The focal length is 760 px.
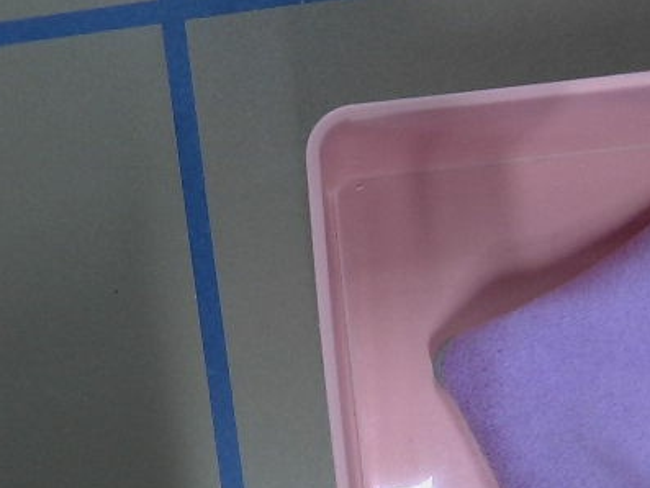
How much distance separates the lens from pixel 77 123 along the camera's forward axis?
33.2cm

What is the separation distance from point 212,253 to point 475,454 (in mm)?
146

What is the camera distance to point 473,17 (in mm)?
337

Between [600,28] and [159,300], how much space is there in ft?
0.735

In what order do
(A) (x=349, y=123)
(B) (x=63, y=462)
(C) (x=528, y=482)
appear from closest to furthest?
(A) (x=349, y=123)
(C) (x=528, y=482)
(B) (x=63, y=462)

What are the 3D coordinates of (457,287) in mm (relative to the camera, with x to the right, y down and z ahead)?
(57, 19, 331)

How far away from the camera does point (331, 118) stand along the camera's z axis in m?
0.230

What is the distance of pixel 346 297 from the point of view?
12.94 inches

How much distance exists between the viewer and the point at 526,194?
33.1 centimetres

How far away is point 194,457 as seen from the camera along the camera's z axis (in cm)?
33.0

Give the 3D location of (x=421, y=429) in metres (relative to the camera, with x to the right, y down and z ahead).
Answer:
(0.042, 0.081, 0.329)

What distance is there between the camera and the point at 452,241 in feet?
1.085

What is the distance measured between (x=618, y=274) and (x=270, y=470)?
16.8cm

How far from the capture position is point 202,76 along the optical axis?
33.3 cm

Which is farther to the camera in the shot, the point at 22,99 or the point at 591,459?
the point at 22,99

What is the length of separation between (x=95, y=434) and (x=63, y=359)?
0.120 feet

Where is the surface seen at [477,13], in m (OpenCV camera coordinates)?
(0.065, -0.099, 0.337)

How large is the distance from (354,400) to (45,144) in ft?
0.578

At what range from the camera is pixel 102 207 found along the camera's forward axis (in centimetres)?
33.1

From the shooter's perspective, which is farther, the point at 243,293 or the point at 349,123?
the point at 243,293

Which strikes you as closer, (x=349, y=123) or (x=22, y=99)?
(x=349, y=123)

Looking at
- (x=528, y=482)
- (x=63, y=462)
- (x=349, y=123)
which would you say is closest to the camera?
(x=349, y=123)

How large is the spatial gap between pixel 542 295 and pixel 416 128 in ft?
0.320
